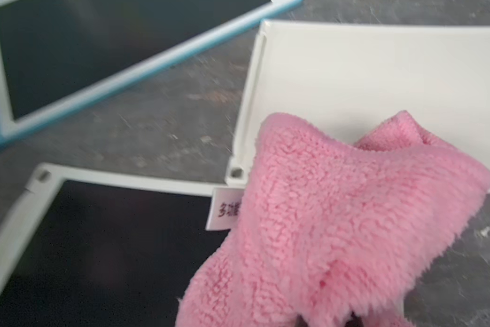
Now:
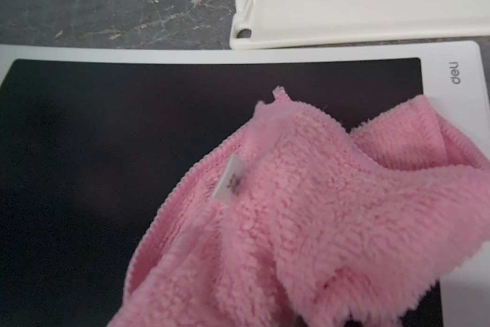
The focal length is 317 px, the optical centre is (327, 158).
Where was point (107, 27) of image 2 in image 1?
[136, 155]
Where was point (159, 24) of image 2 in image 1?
[175, 156]
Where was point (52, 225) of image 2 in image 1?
[81, 319]
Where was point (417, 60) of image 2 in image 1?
hidden
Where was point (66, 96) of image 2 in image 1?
[101, 212]
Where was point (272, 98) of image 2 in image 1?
hidden
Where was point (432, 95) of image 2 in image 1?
hidden
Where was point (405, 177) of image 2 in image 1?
moved
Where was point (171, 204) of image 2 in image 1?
hidden
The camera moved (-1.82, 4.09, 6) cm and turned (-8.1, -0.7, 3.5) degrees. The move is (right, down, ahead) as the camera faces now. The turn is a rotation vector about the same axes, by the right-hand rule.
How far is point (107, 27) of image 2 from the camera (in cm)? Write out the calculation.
In image 1: (136, 155)
Lens distortion: small, but non-square pixels can throw off triangulation
Depth by eye ≈ 17.5 cm
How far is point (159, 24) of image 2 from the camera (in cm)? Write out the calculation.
In image 1: (175, 156)
Lens distortion: small, but non-square pixels can throw off triangulation
Depth by eye ≈ 17.3 cm
